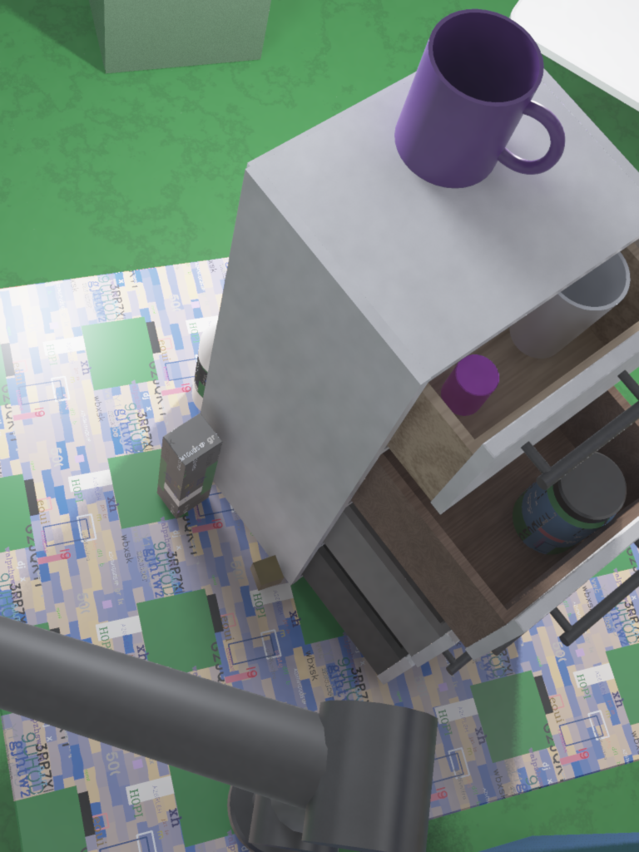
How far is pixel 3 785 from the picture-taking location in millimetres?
1841

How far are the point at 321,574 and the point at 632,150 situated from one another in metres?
1.825

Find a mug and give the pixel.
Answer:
[462, 124]

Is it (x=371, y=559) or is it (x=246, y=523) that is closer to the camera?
(x=371, y=559)

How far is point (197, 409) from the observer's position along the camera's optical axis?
4.226 feet

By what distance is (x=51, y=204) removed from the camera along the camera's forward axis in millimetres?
2269

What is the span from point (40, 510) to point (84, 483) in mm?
58

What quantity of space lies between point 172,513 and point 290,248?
0.559 metres

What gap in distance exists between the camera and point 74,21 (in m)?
2.453

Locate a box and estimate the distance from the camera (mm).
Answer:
[188,465], 1068 mm

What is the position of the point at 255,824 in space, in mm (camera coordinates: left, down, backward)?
(58, 364, -975)

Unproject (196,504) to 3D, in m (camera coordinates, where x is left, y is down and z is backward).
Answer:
(0.143, 0.091, -1.240)

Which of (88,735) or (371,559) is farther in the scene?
(371,559)

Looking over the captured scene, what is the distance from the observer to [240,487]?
46.37 inches

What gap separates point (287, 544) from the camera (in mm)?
1149

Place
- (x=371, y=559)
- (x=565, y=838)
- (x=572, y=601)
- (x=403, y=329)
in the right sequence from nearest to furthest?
1. (x=403, y=329)
2. (x=371, y=559)
3. (x=572, y=601)
4. (x=565, y=838)

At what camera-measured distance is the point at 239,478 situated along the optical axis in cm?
116.3

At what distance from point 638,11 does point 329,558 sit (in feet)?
5.032

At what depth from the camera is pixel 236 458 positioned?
3.699ft
